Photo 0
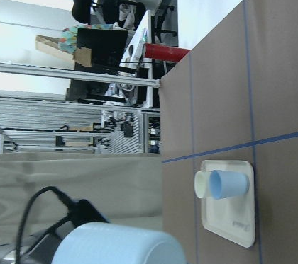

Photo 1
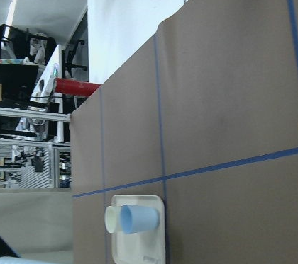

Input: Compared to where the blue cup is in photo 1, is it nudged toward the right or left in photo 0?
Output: right
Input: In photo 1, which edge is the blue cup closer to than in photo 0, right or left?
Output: left
